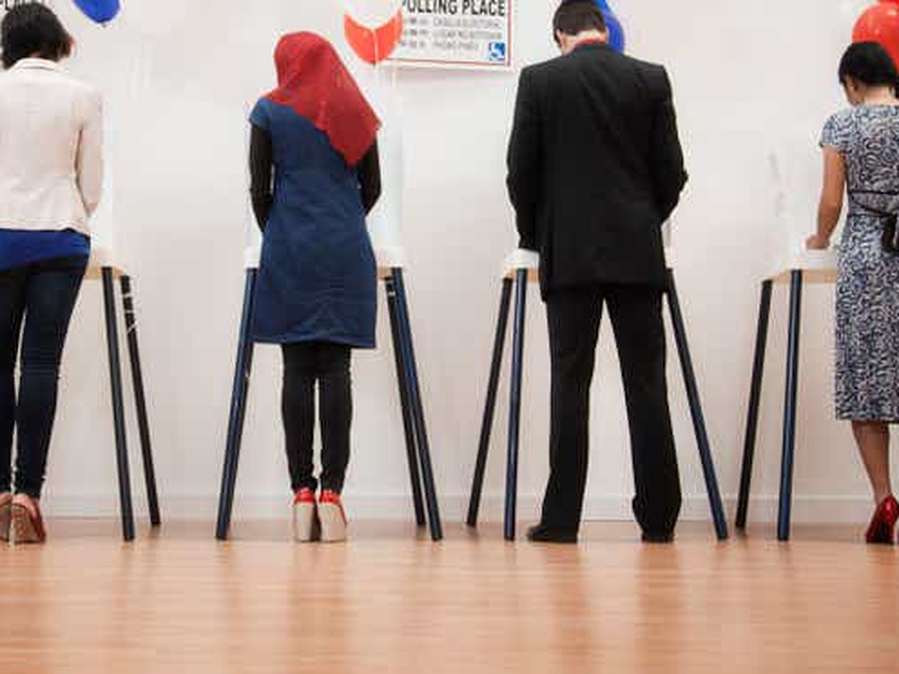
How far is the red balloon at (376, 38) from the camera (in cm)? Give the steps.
Edge pixels: (343, 30), (403, 30)
Actual size ~ 18.6 cm
Size in the image = 403 - 343 = 60 px
Focal length ~ 1320 px
Distance from the camera = focal length * actual size / size in the image = 1320 * 18.6 / 60 = 409.2 cm
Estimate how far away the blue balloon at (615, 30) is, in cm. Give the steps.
Edge pixels: (613, 13), (618, 51)
Actual size ~ 11.5 cm
Size in the image = sqrt((618 - 613)**2 + (51 - 13)**2) = 38 px
Distance from the camera = focal length * actual size / size in the image = 1320 * 11.5 / 38 = 399.5 cm
